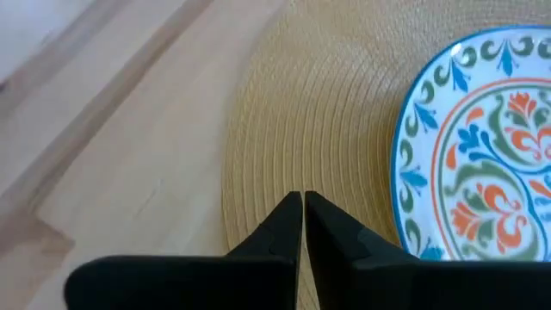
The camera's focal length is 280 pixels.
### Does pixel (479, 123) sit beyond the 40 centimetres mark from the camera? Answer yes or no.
no

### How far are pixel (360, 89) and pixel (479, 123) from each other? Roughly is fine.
7 centimetres or so.

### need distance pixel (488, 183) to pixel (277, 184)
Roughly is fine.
11 centimetres or so.

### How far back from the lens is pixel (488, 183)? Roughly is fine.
Its depth is about 15 centimetres.

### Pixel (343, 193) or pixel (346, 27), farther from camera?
Pixel (346, 27) is deeper.

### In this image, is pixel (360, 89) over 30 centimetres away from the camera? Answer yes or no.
no

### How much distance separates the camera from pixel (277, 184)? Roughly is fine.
Estimated at 14 centimetres.

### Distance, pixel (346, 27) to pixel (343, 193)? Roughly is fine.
They're about 11 centimetres apart.

